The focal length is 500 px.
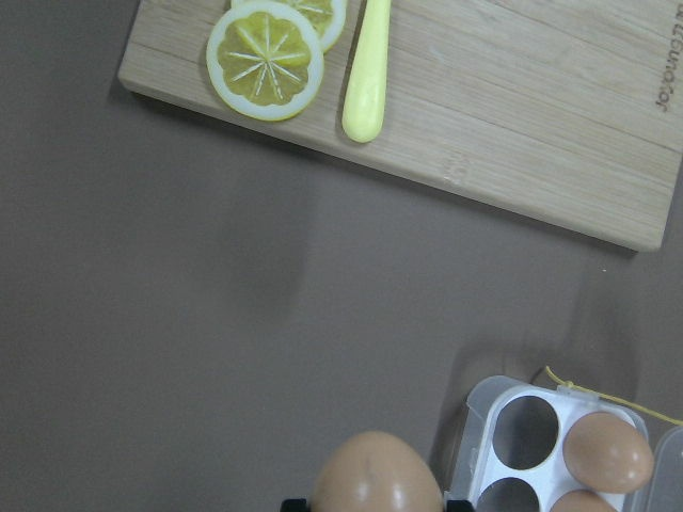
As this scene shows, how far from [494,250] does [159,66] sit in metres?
0.216

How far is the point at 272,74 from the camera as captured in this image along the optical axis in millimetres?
256

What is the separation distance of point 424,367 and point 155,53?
228mm

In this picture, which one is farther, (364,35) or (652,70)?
(652,70)

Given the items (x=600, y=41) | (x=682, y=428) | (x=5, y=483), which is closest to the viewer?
(x=5, y=483)

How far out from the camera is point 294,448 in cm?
28.4

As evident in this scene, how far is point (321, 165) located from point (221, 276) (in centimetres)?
8.5

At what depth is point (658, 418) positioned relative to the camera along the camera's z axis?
330 millimetres

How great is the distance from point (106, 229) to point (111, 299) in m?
0.037

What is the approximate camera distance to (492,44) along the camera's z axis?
0.947 ft

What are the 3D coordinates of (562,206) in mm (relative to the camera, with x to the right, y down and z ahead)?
(133, -32, 298)

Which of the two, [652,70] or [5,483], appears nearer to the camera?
[5,483]

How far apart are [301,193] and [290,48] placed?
3.03 inches

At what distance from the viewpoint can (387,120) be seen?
0.277 m

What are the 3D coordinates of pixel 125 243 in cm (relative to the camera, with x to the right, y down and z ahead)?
(-11.7, -0.8, 26.8)

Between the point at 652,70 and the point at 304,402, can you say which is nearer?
the point at 304,402

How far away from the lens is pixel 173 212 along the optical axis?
0.893ft

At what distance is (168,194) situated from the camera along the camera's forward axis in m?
0.272

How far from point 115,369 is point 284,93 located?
6.79 inches

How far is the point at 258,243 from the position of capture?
28.1cm

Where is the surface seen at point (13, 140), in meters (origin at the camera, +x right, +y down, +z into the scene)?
(-0.171, -0.062, 0.257)

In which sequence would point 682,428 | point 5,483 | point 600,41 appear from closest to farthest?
1. point 5,483
2. point 682,428
3. point 600,41

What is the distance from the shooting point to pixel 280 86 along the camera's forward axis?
0.258m
